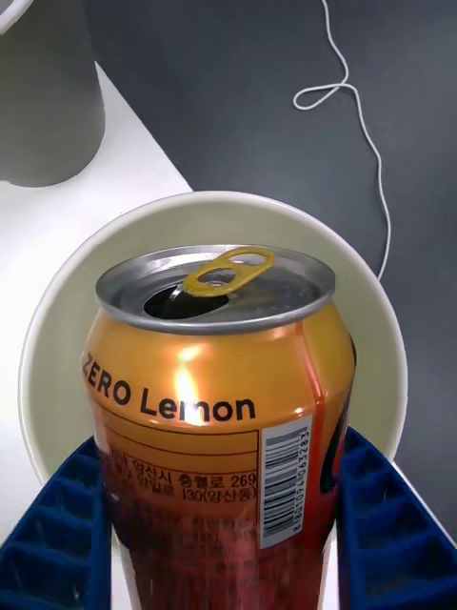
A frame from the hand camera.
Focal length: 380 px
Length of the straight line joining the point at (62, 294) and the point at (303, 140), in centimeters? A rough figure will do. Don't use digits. seventy-seven centimetres
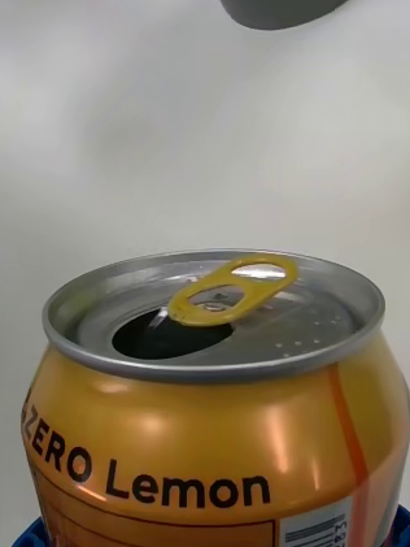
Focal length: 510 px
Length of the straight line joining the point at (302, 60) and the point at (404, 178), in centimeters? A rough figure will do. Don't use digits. sixteen centimetres
